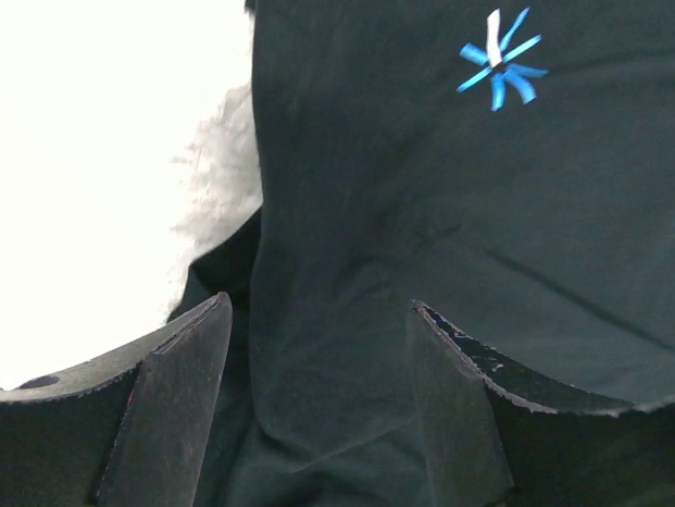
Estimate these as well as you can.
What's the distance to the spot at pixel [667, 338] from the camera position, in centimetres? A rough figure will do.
Roughly 34 centimetres.
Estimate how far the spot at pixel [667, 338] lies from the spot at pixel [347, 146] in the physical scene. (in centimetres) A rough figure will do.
Around 32 centimetres.
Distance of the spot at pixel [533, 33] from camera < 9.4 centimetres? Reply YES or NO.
NO.
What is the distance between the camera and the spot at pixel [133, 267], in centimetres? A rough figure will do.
Around 19 centimetres.
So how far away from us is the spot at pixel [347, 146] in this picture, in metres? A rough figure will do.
Roughly 0.20 metres.
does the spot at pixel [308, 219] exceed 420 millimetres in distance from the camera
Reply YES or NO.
NO.
